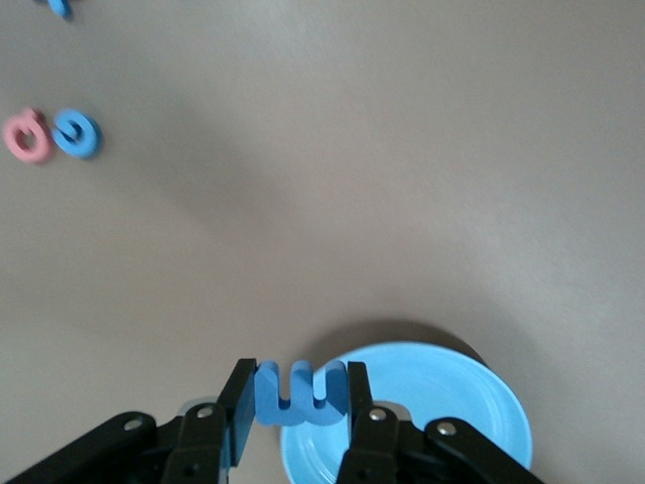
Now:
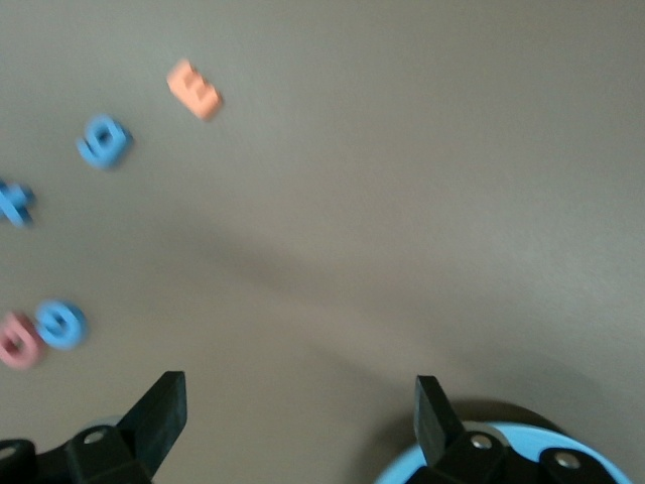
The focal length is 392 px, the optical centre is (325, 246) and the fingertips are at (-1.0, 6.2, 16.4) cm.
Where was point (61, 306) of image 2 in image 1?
[82, 117]
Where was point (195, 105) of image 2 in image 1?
out of view
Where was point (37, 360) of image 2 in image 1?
[44, 159]
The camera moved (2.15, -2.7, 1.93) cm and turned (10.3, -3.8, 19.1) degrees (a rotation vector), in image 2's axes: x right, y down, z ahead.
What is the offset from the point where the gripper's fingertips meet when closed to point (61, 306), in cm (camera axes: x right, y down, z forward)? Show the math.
Match in image 1: (82, 117)
Lens distortion: small
Corrected for the turn = (82, 117) rotated by (-10.3, 3.8, -19.1) degrees = (106, 270)
Shift in x = 106 − 61 = 45 px
Pixels from centre = 106 − 325 = -219 px
Depth = (focal length × move right − pixels from centre × move ahead) / shift = (392 × 2.15 − (-219) × 1.93) / 45 = (842.8 − (-422.67)) / 45 = 1265.47 / 45 = 28.1 cm
Right of the camera ≈ -19.1 cm
Down from the camera ≈ 4.4 cm
Offset = (right, down, depth) − fingertips = (-19.1, 4.4, 28.1) − (-1.0, 6.2, 16.4) = (-18.1, -1.8, 11.7) cm
Would closing now pinch that exact spot? no
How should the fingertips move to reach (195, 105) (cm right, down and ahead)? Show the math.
Match in image 1: out of view, so can't triangulate
Depth by eye ≈ 25.6 cm
Right of the camera = (x − centre x) × depth / focal length = (195 − 325) × 25.6 / 392 = -8.5 cm
Down from the camera = (y − centre y) × depth / focal length = (105 − 246) × 25.6 / 392 = -9.2 cm
Offset = (right, down, depth) − fingertips = (-8.5, -9.2, 25.6) − (-1.0, 6.2, 16.4) = (-7.5, -15.4, 9.2) cm
Would closing now pinch that exact spot? no
